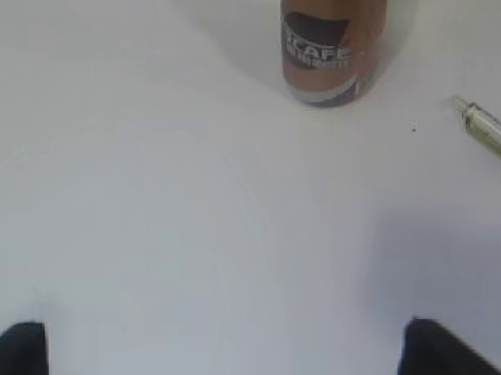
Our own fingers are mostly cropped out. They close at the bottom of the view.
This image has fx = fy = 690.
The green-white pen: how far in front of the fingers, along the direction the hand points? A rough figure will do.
Approx. 12 in.

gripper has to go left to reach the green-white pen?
No.

